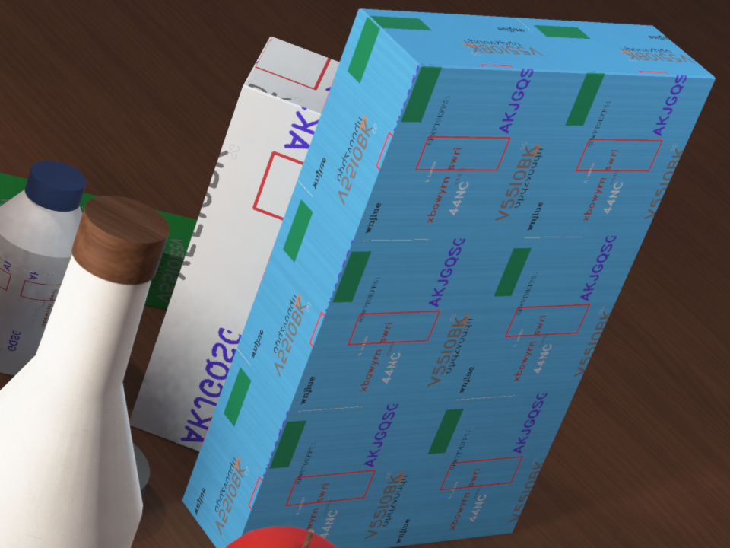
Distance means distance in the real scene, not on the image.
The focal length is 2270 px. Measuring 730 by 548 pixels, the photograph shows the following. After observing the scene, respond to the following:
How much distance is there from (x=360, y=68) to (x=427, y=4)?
862mm

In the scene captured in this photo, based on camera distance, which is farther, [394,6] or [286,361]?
[394,6]

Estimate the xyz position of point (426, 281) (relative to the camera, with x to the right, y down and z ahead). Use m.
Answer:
(0.029, 0.004, 1.092)

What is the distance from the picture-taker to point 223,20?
172.3cm

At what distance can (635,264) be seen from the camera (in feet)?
5.233

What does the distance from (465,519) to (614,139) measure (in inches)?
9.37

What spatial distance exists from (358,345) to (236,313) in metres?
0.106

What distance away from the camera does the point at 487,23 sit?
107.8 centimetres

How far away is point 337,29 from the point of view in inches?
70.17

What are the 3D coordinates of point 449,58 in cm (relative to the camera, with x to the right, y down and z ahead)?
(3.8, -9.7, 102.4)

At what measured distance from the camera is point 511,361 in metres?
1.161

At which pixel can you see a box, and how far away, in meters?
(442, 275), 1.095 meters

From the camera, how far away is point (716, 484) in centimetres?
137.0

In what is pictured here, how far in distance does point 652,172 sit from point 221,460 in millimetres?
259

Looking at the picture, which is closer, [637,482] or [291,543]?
[291,543]

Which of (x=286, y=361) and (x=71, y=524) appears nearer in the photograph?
(x=71, y=524)

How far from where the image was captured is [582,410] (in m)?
1.393

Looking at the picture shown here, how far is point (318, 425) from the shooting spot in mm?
1111
